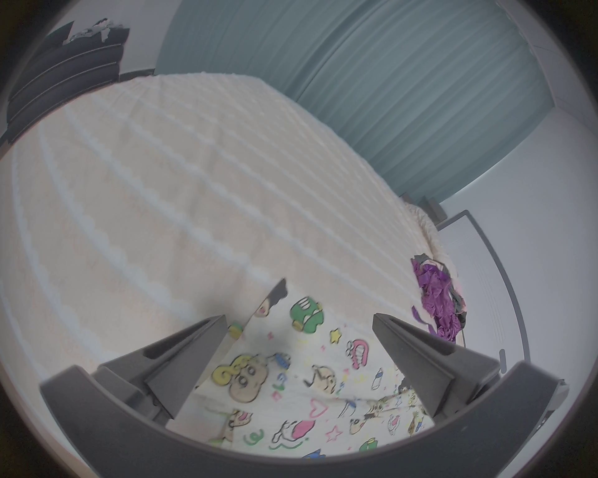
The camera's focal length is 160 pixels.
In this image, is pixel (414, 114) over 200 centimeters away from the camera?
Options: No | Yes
No
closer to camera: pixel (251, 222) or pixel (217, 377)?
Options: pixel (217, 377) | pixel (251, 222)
pixel (217, 377)
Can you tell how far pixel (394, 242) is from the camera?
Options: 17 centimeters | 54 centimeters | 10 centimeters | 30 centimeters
54 centimeters
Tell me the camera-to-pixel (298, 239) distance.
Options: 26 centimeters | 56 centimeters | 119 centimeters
26 centimeters
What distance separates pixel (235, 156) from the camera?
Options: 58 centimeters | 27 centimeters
27 centimeters
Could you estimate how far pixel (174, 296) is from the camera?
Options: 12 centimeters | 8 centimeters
12 centimeters
